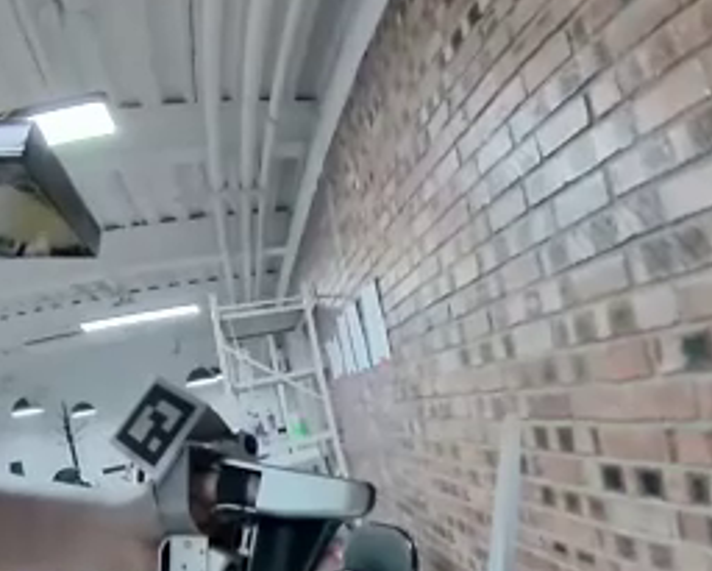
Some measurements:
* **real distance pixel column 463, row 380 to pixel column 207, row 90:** 1.571m
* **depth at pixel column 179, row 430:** 0.291m
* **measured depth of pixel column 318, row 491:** 0.273m
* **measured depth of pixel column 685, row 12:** 0.357m
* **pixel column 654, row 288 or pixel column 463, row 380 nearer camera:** pixel column 654, row 288
